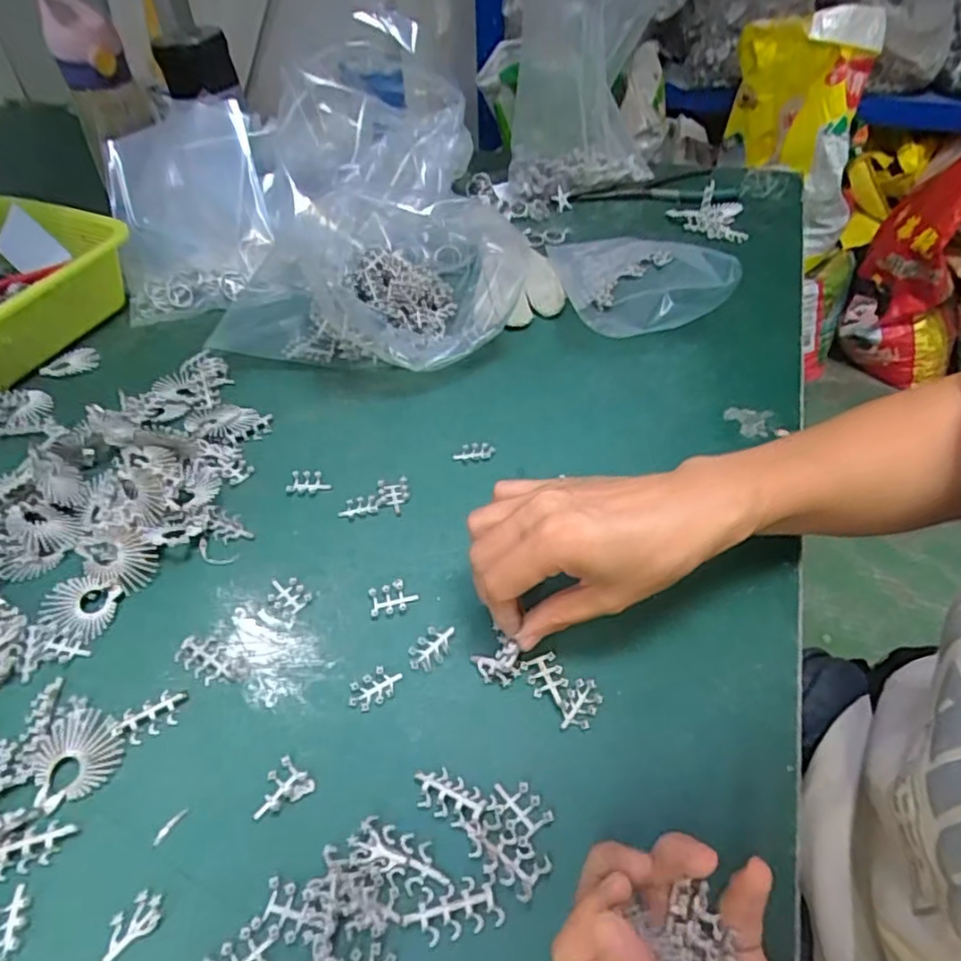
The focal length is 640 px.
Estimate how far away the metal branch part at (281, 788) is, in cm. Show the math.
Edges: (303, 770), (255, 821)
Physical size ≈ 3.3 cm
Apparent size = √((303 - 255)² + (821 - 770)²) = 70 px
Distance from the camera = focal length · physical size / apparent size = 640 · 3.3 / 70 = 30.2 cm
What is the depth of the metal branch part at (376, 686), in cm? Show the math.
Edges: (349, 706), (402, 673)
Physical size ≈ 3.3 cm
Apparent size = √((402 - 349)² + (706 - 673)²) = 62 px
Distance from the camera = focal length · physical size / apparent size = 640 · 3.3 / 62 = 34.1 cm
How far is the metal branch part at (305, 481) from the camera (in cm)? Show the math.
Edges: (285, 487), (331, 486)
Physical size ≈ 3.2 cm
Apparent size = √((331 - 285)² + (487 - 486)²) = 46 px
Distance from the camera = focal length · physical size / apparent size = 640 · 3.2 / 46 = 44.5 cm
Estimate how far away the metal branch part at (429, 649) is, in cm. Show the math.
Edges: (452, 626), (412, 669)
Physical size ≈ 3.2 cm
Apparent size = √((452 - 412)² + (669 - 626)²) = 59 px
Distance from the camera = focal length · physical size / apparent size = 640 · 3.2 / 59 = 34.7 cm
